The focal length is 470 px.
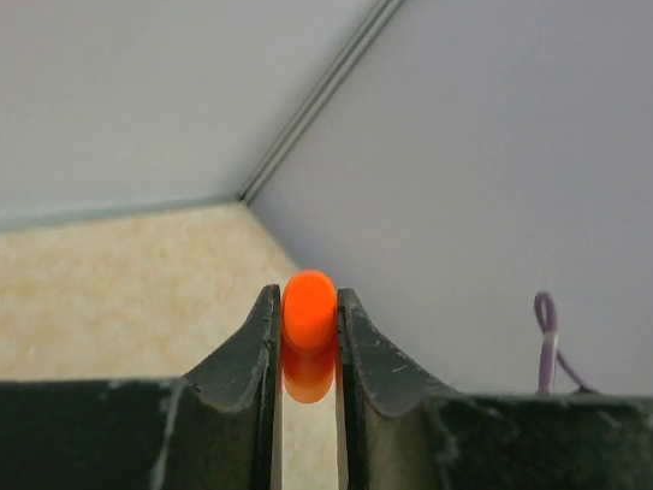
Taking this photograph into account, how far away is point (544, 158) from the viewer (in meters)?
0.766

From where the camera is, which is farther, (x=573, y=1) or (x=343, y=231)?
(x=343, y=231)

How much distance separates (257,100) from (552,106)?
0.479 m

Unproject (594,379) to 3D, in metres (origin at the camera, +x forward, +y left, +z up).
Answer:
(0.781, -0.439, -0.221)

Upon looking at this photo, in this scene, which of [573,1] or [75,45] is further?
[573,1]

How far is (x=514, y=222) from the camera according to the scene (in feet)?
2.627

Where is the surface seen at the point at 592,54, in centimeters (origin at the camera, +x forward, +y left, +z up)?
(71.6, -40.3, 28.9)

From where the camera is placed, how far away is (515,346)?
32.66 inches

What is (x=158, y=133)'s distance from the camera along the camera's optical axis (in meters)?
0.676

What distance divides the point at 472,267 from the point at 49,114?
0.685m

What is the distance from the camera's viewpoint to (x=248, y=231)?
0.920 metres

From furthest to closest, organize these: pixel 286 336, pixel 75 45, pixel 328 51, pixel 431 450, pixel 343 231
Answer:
pixel 343 231 > pixel 328 51 > pixel 75 45 > pixel 286 336 > pixel 431 450

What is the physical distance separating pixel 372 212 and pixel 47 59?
0.596m

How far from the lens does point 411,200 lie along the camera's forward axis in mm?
874

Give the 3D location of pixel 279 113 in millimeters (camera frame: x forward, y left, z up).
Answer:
(892, 90, 250)

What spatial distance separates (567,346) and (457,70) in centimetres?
49.9

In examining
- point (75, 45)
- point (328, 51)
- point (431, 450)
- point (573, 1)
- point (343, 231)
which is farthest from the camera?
point (343, 231)

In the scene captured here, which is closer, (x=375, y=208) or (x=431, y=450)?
(x=431, y=450)

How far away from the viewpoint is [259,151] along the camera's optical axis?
0.944 m

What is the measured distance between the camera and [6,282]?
518mm

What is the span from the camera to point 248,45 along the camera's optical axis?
26.46 inches

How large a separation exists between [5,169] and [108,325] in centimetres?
21.9

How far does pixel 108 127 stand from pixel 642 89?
2.484 ft
